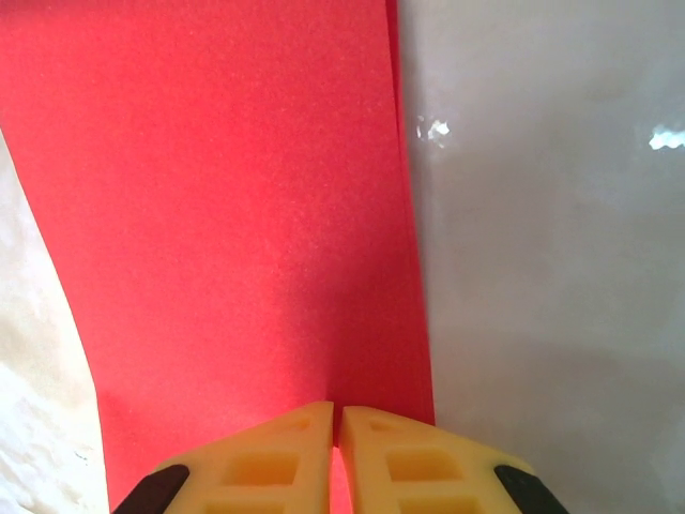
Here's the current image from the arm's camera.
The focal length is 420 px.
Identify whichever of point [200, 351] and point [659, 421] lies farther from the camera. point [200, 351]
Give me the range from the camera to point [199, 255]. In m, please. Round it. 0.09
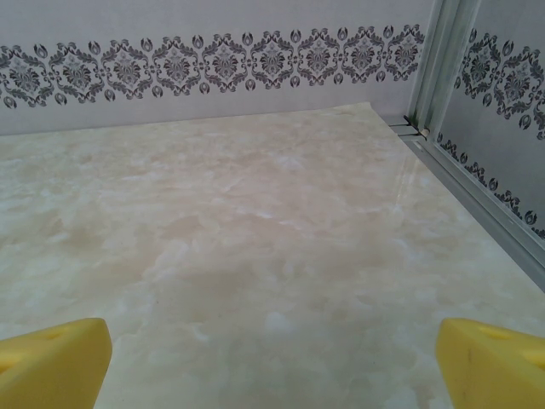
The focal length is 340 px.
Identify whichever of point [424, 285] and point [144, 110] lies farther from the camera. point [144, 110]
Give me the range from the camera to point [447, 194]. In m, please. Round it. 0.31
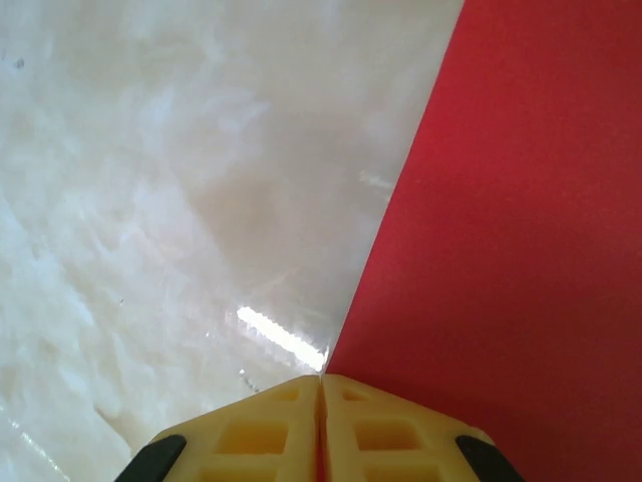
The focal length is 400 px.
Give me the range from the camera to point [322, 54]. In m, please. Round it. 0.09
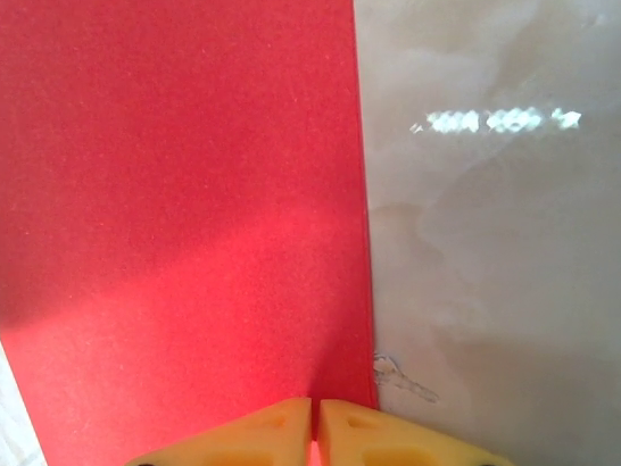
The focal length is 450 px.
Give me the range from the camera to point [586, 457]. In m, please. Round it. 0.06
